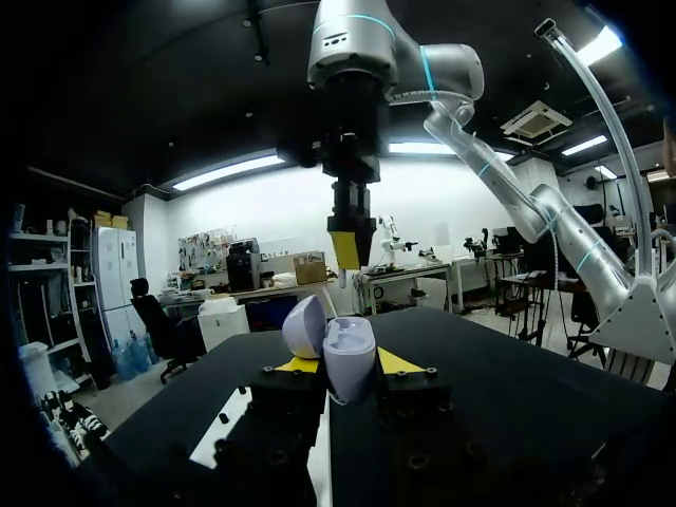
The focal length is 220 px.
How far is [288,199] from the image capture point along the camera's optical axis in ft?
10.196

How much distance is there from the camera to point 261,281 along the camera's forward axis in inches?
107.90

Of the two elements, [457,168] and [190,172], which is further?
[457,168]

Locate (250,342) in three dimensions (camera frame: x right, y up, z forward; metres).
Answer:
(-0.295, -0.220, 0.565)

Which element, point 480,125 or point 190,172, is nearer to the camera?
point 190,172

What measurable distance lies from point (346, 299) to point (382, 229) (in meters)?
1.091

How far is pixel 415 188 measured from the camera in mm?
3278

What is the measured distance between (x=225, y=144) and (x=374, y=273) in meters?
2.901

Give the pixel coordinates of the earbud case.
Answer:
(348, 354)

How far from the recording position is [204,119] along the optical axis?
2.095 metres

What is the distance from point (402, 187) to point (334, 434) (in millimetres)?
3464

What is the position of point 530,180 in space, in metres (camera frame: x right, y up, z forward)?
(3.656, 1.779, 3.265)

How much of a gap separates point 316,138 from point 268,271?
2919 mm

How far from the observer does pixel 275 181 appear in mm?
3102

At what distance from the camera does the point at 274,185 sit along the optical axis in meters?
3.097

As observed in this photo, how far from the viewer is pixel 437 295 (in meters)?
2.920

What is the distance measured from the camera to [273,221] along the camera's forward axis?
306.9 cm

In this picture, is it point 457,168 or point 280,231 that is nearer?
point 280,231
